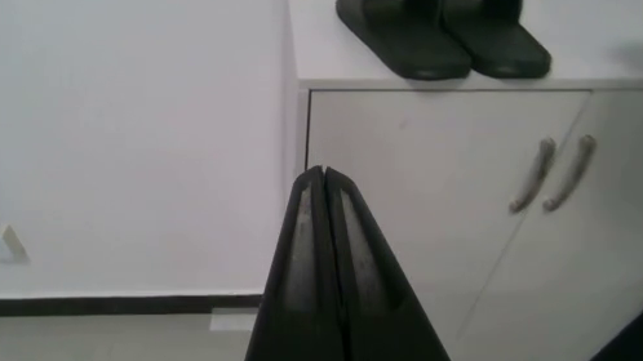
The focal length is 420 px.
| point x=459, y=146 distance from lens | 35.2 cm |
| Euclidean distance point x=382, y=114 to point x=309, y=54 | 7.1 cm |
| closer: point x=468, y=164 or point x=92, y=80 | Point x=468, y=164 |
| point x=382, y=114 depth from viewpoint | 32.0 cm |
| point-to-point distance point x=459, y=146–point x=182, y=59 | 36.4 cm |
| range to point x=182, y=59 | 53.3 cm |
| depth gap point x=0, y=348 vs point x=309, y=54 | 43.0 cm |
